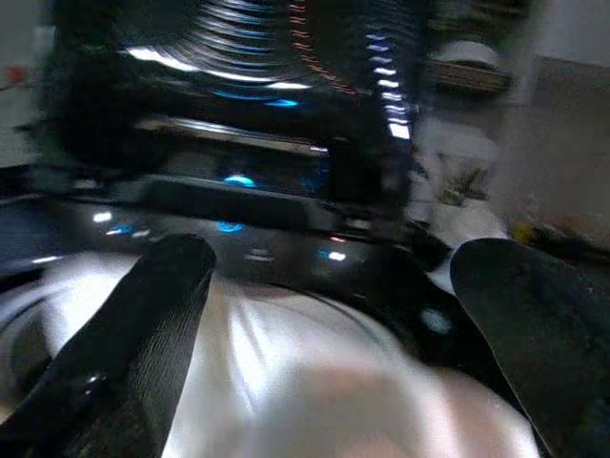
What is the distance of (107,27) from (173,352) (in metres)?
0.494

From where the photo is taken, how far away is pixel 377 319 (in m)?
0.460

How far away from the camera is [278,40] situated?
1.552 ft

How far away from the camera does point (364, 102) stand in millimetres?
459

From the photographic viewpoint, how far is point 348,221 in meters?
0.472

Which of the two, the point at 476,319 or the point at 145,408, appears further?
the point at 476,319

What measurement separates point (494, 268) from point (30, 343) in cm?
47.6

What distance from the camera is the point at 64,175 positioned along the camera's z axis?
44.2 centimetres

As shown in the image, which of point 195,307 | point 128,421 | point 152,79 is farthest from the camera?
point 152,79

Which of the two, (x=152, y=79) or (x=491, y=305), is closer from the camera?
(x=491, y=305)

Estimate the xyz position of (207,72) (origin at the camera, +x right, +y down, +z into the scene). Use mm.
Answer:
(-118, -183, 466)

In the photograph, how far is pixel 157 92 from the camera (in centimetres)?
46.0

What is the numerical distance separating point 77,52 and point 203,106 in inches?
5.92

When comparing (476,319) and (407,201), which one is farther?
(407,201)

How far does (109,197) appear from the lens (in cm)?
45.4

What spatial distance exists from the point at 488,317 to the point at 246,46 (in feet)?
1.525

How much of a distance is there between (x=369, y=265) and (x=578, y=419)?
41.7 centimetres

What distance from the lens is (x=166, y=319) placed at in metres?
0.069

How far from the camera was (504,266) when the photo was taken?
0.270ft

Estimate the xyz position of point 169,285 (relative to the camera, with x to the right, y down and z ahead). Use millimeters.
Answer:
(-26, 12, 75)

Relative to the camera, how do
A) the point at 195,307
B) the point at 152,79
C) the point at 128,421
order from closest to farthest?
the point at 128,421 → the point at 195,307 → the point at 152,79

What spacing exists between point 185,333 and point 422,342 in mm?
350

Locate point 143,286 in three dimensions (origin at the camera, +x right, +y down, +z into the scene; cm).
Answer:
(-3.0, 1.2, 7.2)
